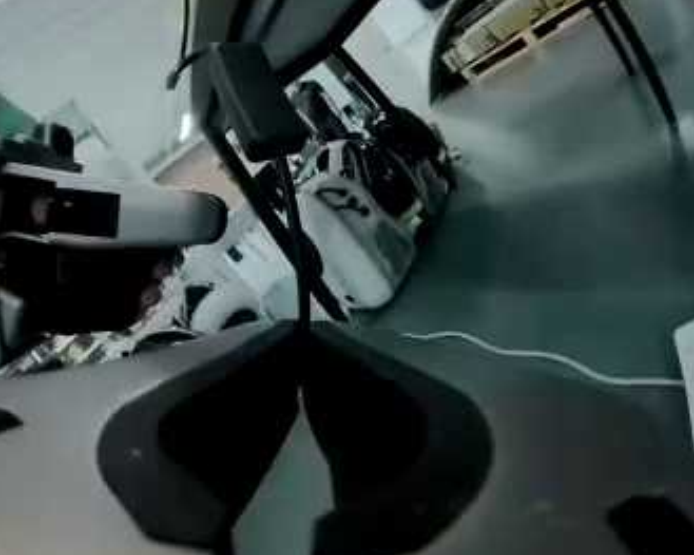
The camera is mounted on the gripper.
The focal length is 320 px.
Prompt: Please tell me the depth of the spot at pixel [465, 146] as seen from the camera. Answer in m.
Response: That's 1.38 m.

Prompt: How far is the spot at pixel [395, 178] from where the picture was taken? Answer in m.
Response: Its depth is about 1.03 m.

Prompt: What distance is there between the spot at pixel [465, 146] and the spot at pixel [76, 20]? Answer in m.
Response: Roughly 3.13 m in a straight line.

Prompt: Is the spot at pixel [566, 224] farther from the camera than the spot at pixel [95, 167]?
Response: No

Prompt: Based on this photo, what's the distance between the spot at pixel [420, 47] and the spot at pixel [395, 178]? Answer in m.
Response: About 2.58 m, straight-line.

